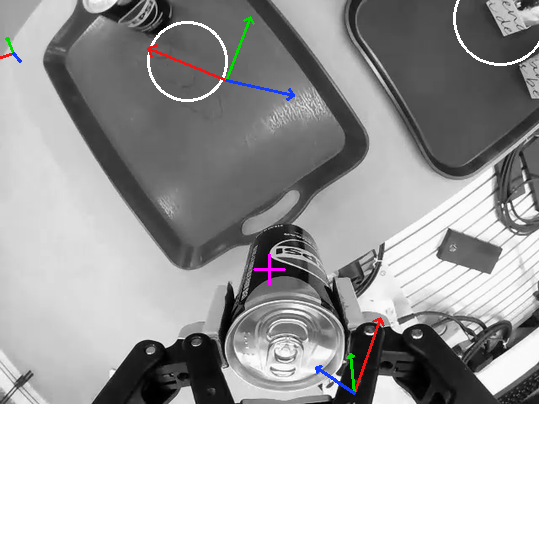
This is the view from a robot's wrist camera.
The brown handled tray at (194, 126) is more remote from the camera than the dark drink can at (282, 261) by 21.0 cm.
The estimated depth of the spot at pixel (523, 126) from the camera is 30.1 cm.
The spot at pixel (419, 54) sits 29.8 cm from the camera.
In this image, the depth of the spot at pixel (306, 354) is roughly 11.2 cm.
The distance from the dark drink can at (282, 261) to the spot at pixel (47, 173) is 44.8 cm.
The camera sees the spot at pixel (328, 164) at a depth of 34.6 cm.
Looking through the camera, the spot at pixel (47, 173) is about 39.6 cm away.
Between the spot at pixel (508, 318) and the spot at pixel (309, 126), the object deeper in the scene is the spot at pixel (508, 318).
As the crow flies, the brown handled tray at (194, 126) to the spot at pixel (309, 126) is 13.7 cm.
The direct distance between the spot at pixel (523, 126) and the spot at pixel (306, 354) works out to 41.7 cm.
